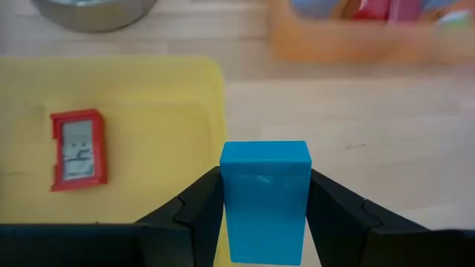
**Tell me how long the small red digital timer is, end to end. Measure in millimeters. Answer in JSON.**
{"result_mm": 61}

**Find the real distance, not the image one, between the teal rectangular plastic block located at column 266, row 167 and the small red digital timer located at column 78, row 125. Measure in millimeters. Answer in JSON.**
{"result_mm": 177}

